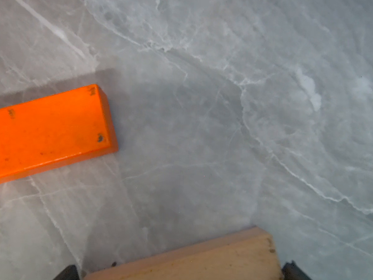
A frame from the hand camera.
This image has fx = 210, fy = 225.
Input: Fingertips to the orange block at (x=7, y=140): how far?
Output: Something like 99 mm.
